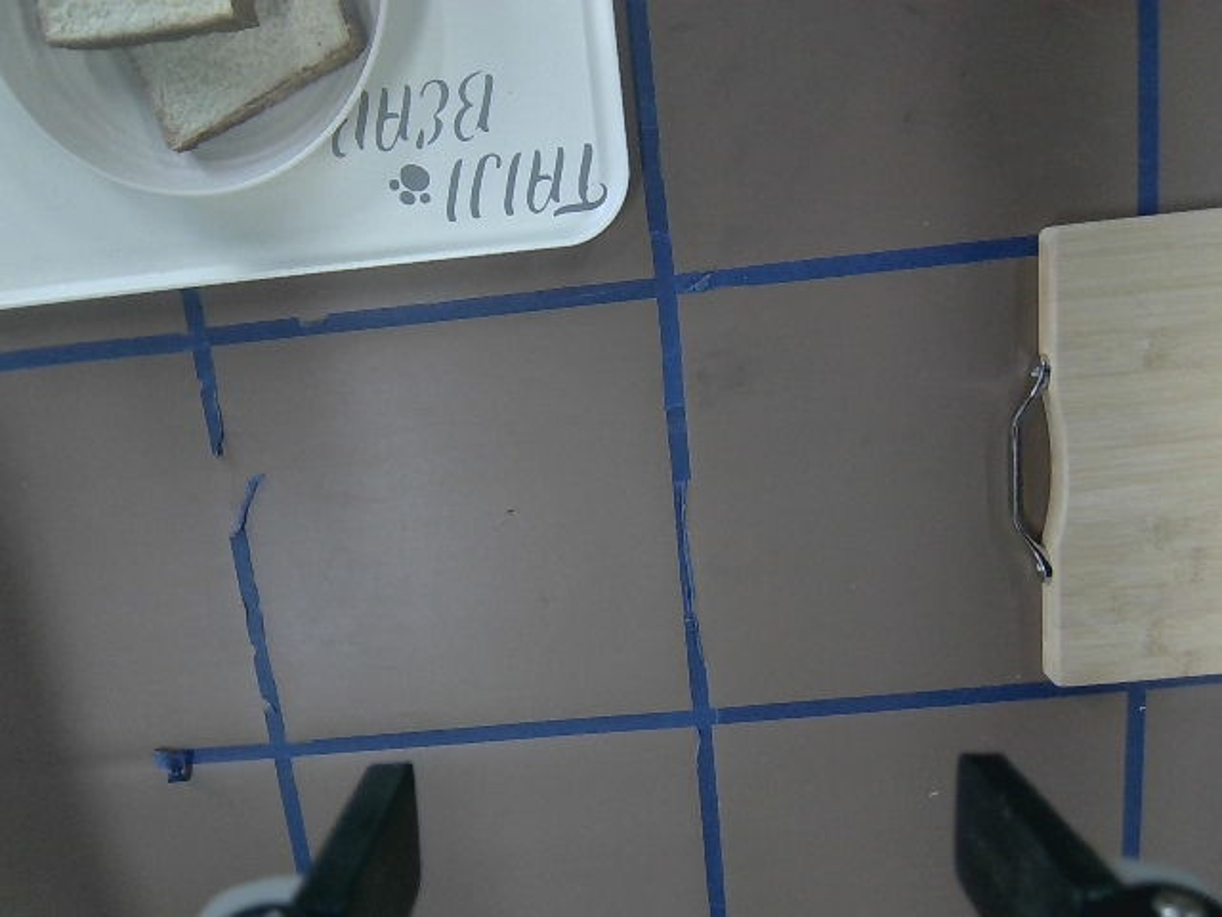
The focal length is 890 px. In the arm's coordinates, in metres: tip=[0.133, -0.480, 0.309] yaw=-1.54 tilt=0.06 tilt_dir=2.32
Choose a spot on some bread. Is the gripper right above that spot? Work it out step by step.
Bread: at (214, 81)
Spot straight below the gripper: (665, 478)
Offset right in the picture: about -0.208 m
Offset up in the picture: about 0.199 m
Picture right, in the arm's axes = (cos(yaw), sin(yaw)) = (cos(-1.54), sin(-1.54)) = (0.031, -1.000)
Picture up, in the arm's axes = (-sin(yaw), cos(yaw)) = (1.000, 0.031)
Move = offset right * picture right + offset up * picture up = -0.208 * (0.031, -1.000) + 0.199 * (1.000, 0.031) = (0.193, 0.214) m
Goal = tip + move = (0.133, -0.480) + (0.193, 0.214) = (0.326, -0.266) m
Distance to move = sqrt(0.193^2 + 0.214^2) = 0.288 m
Lined up (within 0.02 m)? 0.288 >= 0.02, so no
